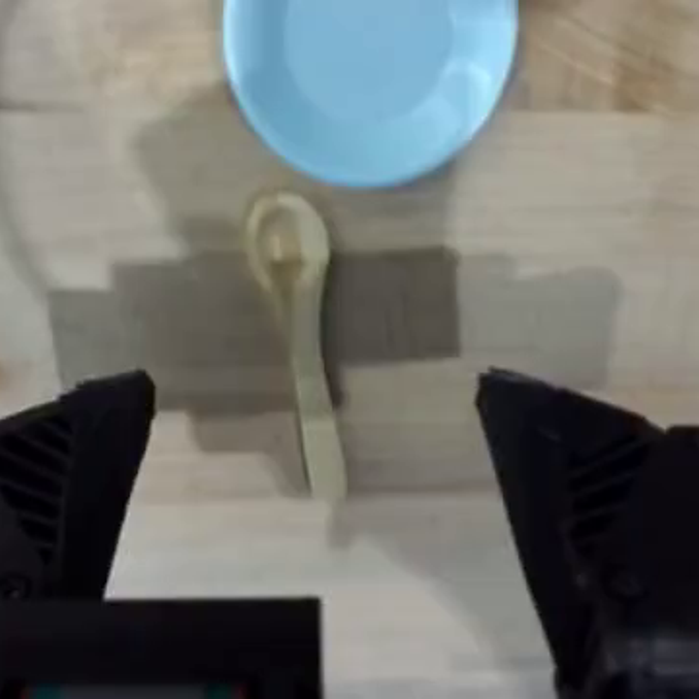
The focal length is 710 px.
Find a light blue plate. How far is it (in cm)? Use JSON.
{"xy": [367, 78], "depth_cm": 19.9}
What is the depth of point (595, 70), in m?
0.21
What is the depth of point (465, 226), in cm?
22.4
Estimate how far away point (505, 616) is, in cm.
29.0
